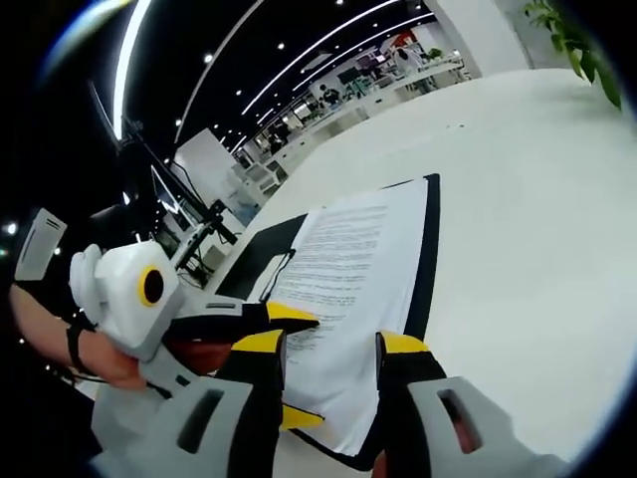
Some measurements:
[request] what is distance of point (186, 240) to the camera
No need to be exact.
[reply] The camera is 552 mm from point (186, 240).
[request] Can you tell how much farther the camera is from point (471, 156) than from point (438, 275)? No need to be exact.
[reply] About 69 mm.
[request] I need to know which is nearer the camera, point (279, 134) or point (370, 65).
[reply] Point (370, 65).
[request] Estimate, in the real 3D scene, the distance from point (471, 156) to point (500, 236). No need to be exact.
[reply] My estimate is 155 mm.
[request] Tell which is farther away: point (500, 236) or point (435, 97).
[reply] It's point (435, 97).
